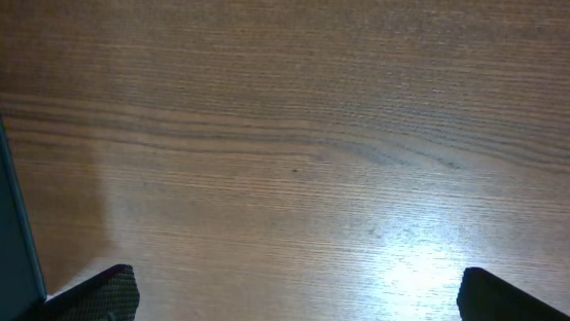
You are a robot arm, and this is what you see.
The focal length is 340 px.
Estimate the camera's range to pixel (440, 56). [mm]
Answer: Looks like 207mm.
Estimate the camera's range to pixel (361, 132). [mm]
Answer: Looks like 227mm.
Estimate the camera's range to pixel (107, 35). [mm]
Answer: Looks like 222mm.
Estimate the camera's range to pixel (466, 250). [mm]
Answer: Looks like 250mm.
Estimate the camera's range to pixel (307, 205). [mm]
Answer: Looks like 249mm.
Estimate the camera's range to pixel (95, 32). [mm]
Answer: Looks like 222mm.
